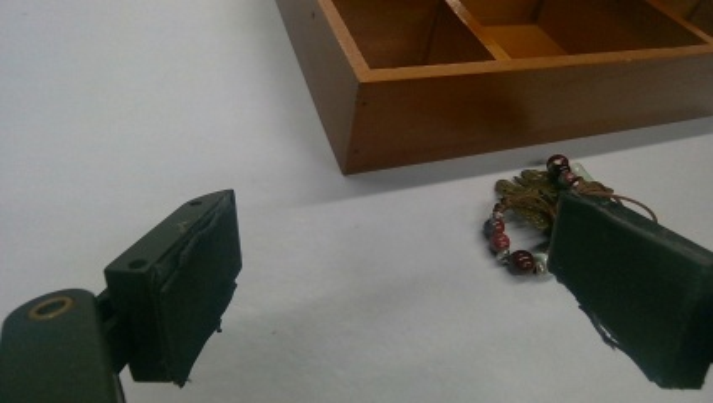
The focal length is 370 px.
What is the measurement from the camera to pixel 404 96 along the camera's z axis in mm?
138

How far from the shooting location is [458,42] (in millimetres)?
169

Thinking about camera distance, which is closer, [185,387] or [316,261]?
[185,387]

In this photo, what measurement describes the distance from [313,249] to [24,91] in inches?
6.38

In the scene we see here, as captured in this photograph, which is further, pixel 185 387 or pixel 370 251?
pixel 370 251

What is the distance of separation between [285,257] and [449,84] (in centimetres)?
9.2

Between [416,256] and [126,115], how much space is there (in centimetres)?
15.0

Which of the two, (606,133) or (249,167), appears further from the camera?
(606,133)

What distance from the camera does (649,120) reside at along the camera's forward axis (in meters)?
0.215

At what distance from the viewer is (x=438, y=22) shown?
0.182 m

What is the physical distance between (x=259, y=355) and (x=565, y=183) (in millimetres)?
142

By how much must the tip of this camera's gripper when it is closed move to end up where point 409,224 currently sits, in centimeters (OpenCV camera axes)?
(1.3, 0.8, 4.4)

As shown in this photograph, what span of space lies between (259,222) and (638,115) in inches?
8.46

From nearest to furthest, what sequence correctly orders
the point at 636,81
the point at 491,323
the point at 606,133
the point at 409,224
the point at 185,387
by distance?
the point at 185,387, the point at 491,323, the point at 409,224, the point at 636,81, the point at 606,133

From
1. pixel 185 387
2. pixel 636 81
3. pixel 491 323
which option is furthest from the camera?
pixel 636 81

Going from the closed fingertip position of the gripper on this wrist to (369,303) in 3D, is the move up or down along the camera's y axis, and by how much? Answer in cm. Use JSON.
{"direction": "down", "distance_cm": 3.5}

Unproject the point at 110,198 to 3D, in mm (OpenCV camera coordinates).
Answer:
(-98, -1, 144)

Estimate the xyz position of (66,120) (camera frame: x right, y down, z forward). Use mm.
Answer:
(-133, -38, 166)

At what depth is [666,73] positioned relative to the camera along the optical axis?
0.589 ft

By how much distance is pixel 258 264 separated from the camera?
13.6cm

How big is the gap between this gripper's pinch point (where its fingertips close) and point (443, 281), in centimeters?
4.7

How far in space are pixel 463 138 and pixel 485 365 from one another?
0.098 metres

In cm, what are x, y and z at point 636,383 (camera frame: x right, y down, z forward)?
(9.8, 6.4, 12.6)

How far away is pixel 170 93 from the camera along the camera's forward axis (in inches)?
7.31

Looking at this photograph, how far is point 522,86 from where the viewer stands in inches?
6.07

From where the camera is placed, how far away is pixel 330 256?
14.2cm

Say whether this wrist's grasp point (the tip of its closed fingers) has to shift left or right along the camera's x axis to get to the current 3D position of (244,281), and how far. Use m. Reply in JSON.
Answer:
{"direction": "left", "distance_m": 0.050}
